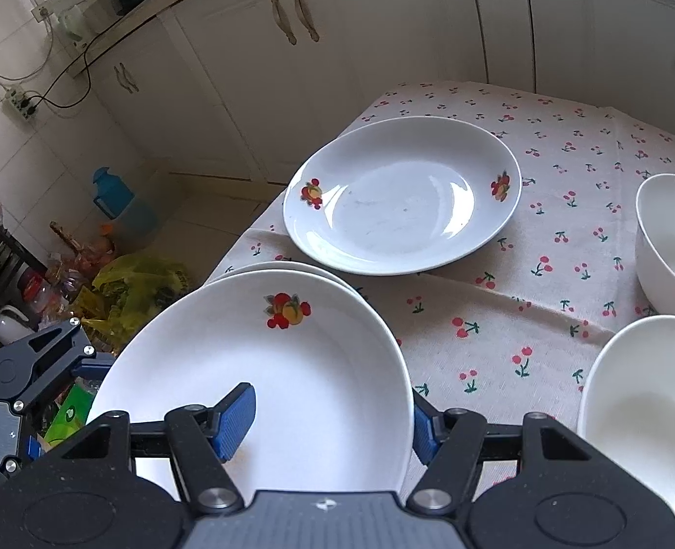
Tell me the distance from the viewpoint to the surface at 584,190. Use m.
0.24

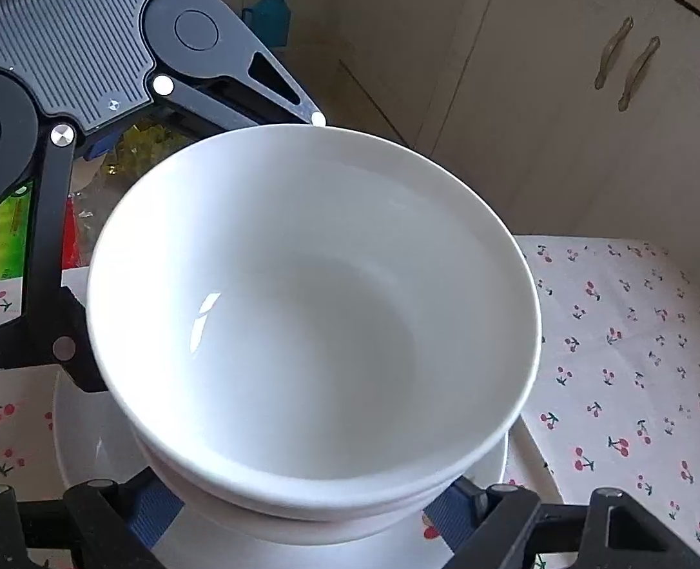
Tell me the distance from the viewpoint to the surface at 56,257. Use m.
0.11

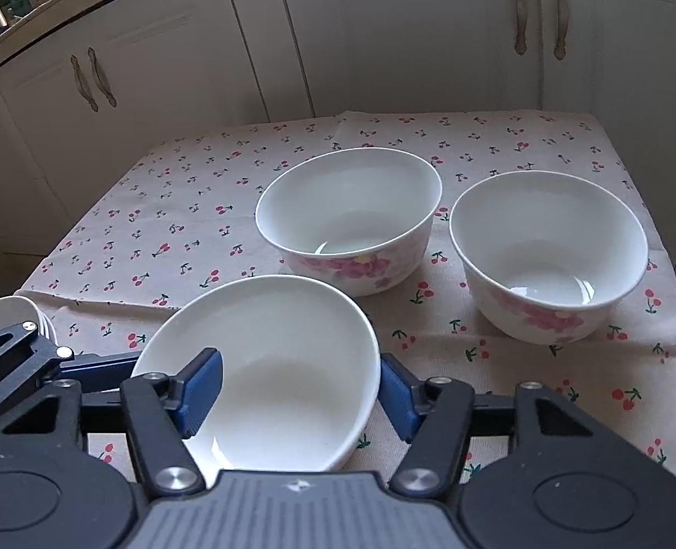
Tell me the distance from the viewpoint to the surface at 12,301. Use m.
0.25

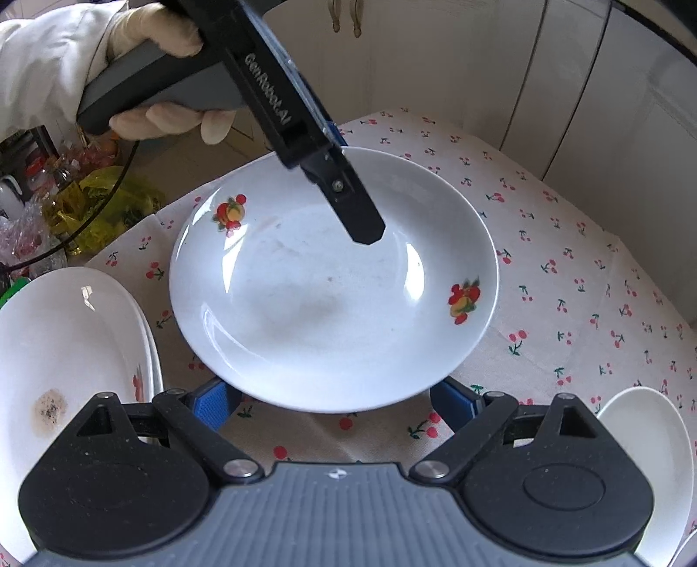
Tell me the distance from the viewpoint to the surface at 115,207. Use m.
0.83

